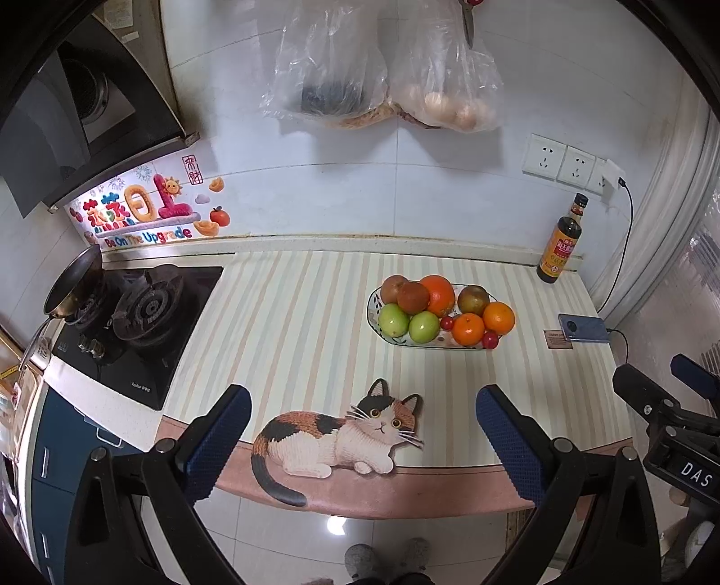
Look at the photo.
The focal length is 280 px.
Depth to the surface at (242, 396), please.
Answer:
about 4.0 inches
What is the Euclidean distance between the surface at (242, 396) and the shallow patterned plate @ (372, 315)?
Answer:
about 16.6 inches
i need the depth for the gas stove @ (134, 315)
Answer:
about 21.1 inches
